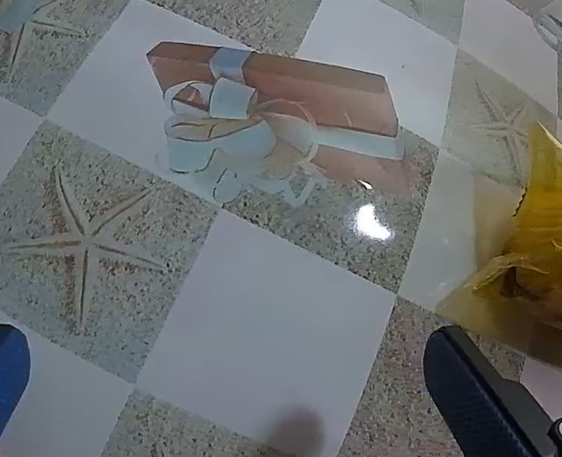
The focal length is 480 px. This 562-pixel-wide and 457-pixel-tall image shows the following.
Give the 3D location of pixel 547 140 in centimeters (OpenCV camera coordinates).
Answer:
(9.7, -3.0, 15.3)

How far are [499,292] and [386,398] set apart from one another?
0.062m

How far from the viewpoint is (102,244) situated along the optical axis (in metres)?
0.136

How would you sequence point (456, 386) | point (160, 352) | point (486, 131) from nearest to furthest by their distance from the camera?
point (456, 386) → point (160, 352) → point (486, 131)

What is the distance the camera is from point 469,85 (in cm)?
19.6

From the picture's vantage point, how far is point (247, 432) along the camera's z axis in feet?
0.437

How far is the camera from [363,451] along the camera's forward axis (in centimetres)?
14.1

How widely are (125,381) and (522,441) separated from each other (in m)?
0.103

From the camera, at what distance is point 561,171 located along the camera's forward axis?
5.77 inches

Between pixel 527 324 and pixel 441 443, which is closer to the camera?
pixel 441 443

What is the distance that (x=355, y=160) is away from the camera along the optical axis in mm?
168

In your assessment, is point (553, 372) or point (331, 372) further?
point (553, 372)

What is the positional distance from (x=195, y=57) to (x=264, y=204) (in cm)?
5.9

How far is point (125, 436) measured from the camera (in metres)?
0.123

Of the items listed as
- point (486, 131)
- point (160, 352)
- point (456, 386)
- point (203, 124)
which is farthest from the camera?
point (486, 131)

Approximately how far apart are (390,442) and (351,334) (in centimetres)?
3.9

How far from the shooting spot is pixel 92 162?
0.464 ft

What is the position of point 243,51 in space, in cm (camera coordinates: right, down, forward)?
(-1.3, -6.5, 16.7)

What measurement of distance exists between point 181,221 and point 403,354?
8.5cm

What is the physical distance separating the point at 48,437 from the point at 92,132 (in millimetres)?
96

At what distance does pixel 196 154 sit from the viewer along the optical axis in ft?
0.498

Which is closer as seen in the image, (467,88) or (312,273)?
(312,273)

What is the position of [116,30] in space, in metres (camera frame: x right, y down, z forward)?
(-0.059, -0.072, 0.156)
